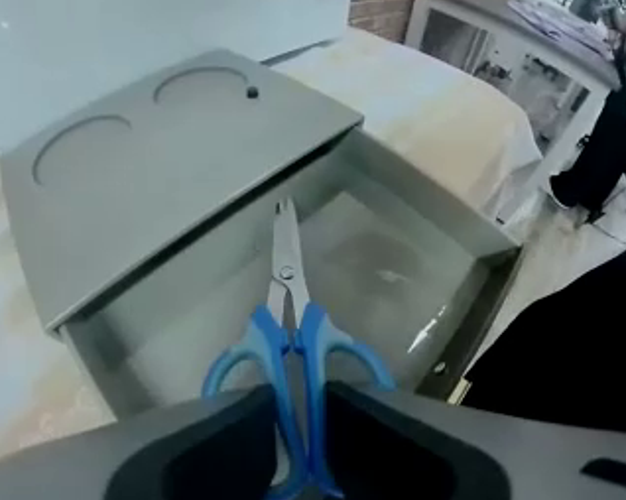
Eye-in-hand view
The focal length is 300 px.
In camera coordinates, the surface at x=166, y=30 has a depth of 22.6 cm.
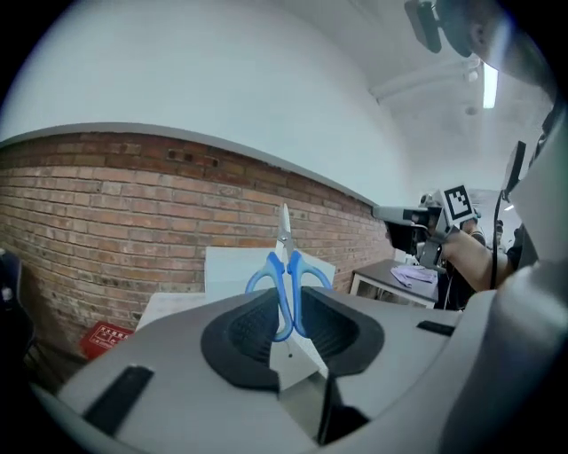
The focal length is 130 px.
In camera coordinates, the surface at x=388, y=199 has a depth of 135.6 cm.
